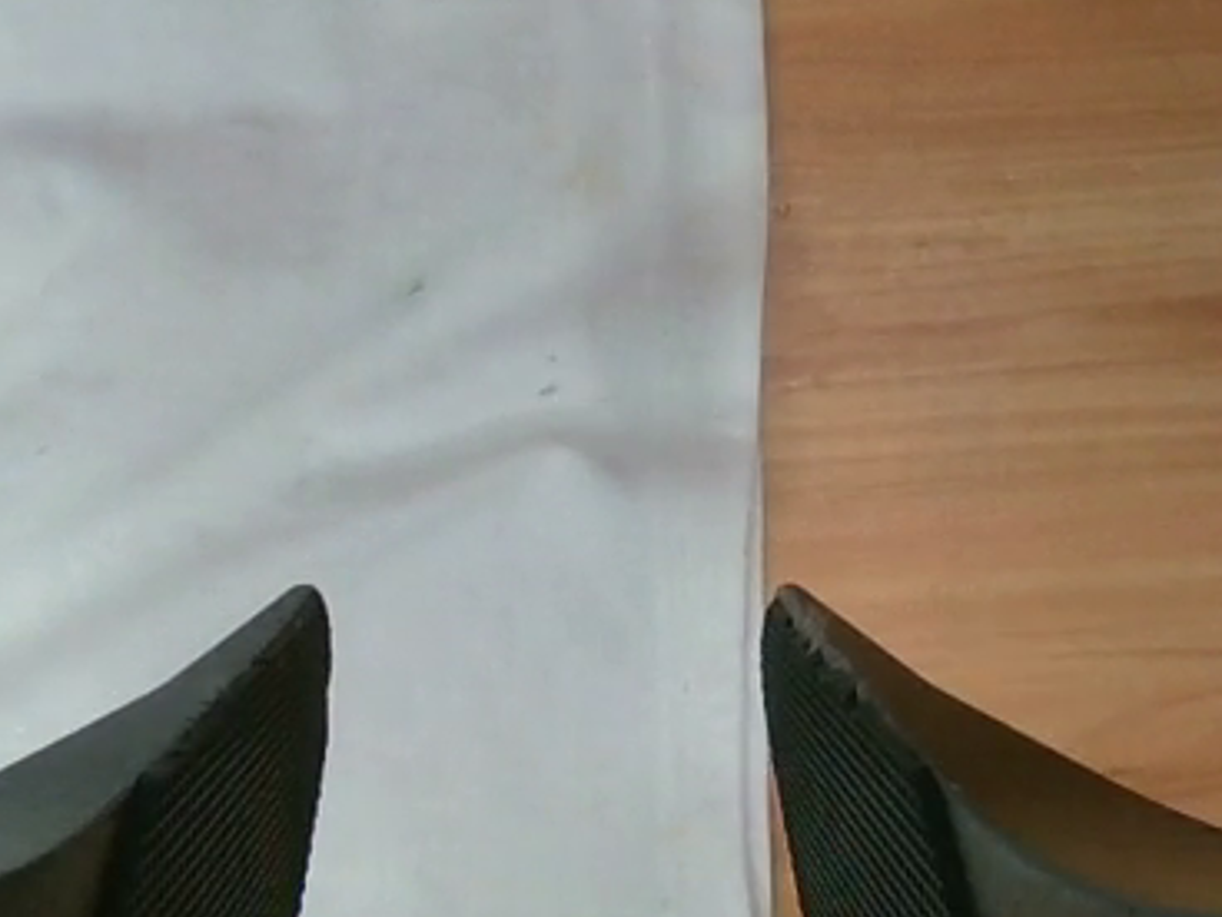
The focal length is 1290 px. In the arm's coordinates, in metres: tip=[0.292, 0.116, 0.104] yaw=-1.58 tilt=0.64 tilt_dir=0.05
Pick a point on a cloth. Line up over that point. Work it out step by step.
Cloth: pixel (141, 124)
Spot straight below the gripper: (572, 446)
Offset right in the picture ≈ -0.078 m
Offset up in the picture ≈ 0.058 m
Picture right, in the arm's axes = (cos(yaw), sin(yaw)) = (cos(-1.58), sin(-1.58)) = (-0.009, -1.000)
Picture up, in the arm's axes = (-sin(yaw), cos(yaw)) = (1.000, -0.009)
Move = offset right × picture right + offset up × picture up = -0.078 × (-0.009, -1.000) + 0.058 × (1.000, -0.009) = (0.059, 0.077) m
Target = tip + move = (0.292, 0.116) + (0.059, 0.077) = (0.351, 0.193) m
Length of the move = √(0.059² + 0.077²) = 0.097 m
Lined up already (within 0.02 m)? 0.097 ≥ 0.02, so no
